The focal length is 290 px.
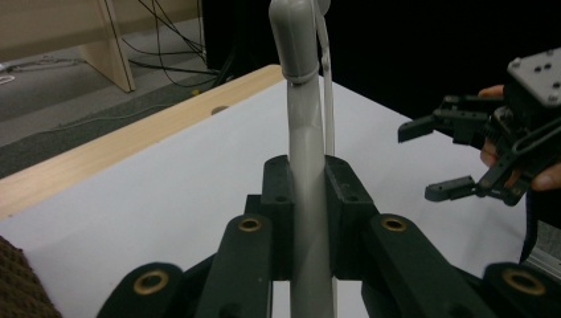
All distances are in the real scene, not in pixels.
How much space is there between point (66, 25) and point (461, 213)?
1664 mm

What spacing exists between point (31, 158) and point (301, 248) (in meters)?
1.620

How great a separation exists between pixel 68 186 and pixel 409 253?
0.469m

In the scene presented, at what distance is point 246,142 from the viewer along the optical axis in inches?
19.06

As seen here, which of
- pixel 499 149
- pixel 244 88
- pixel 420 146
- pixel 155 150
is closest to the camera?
pixel 499 149

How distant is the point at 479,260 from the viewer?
36.6 cm

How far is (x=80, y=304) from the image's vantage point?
0.936 ft

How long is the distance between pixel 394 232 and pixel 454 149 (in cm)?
54.0

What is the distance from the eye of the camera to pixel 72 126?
1.439 metres

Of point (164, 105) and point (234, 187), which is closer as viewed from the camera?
point (234, 187)

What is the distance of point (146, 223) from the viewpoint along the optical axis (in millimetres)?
357

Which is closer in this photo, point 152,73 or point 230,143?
point 230,143

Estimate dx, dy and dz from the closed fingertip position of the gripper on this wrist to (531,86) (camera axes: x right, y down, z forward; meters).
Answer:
(0.200, -0.068, 0.125)

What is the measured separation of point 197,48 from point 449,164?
1.975 meters

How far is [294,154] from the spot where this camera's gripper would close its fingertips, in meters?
0.011

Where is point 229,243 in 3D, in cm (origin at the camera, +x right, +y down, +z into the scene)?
(-1.2, 2.0, 6.7)

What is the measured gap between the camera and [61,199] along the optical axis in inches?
14.52

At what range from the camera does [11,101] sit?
153.2cm

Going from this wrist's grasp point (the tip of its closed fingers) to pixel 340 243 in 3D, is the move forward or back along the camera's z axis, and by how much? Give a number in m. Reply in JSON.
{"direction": "back", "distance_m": 0.031}

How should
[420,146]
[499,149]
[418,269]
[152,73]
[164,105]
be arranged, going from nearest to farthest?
[418,269] → [499,149] → [420,146] → [164,105] → [152,73]

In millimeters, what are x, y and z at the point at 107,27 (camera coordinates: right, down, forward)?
(-859, -655, 1414)

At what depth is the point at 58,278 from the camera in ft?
0.984

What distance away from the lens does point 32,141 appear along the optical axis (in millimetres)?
1338

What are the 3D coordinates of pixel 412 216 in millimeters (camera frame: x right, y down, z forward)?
(186, 81, 404)

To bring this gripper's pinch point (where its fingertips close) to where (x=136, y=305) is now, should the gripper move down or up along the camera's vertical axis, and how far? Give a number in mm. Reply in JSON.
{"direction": "down", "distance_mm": 20}

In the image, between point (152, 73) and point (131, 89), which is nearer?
point (131, 89)

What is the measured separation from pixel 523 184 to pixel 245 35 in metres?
1.426
